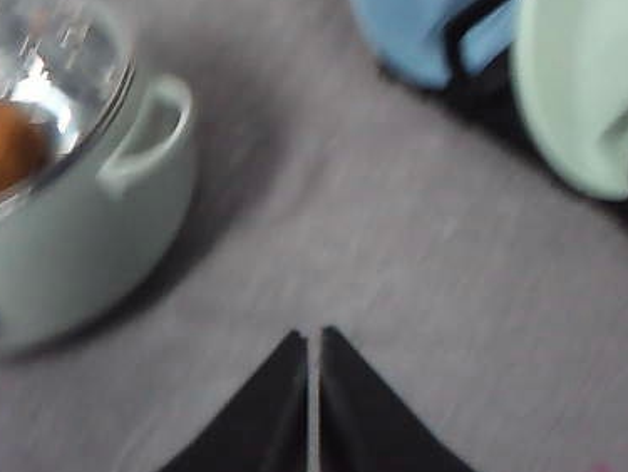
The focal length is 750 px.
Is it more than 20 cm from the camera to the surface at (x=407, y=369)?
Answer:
yep
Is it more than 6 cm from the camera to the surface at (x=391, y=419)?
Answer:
yep
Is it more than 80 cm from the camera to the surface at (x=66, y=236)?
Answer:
nope
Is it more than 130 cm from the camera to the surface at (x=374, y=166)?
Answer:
nope
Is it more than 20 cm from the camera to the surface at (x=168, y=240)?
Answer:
yep
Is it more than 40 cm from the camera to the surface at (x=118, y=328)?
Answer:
yep
